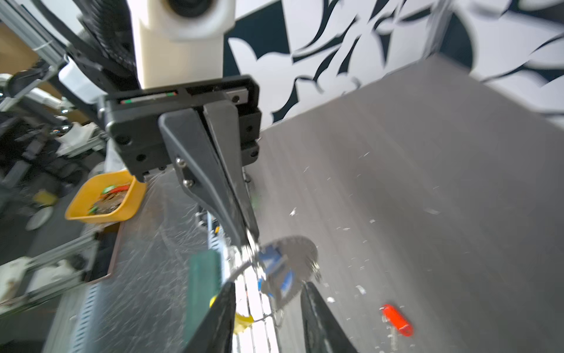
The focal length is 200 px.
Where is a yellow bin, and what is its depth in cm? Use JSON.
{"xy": [89, 194], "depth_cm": 70.5}
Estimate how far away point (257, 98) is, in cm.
15.7
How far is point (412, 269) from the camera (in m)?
0.369
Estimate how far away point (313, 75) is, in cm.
67.6
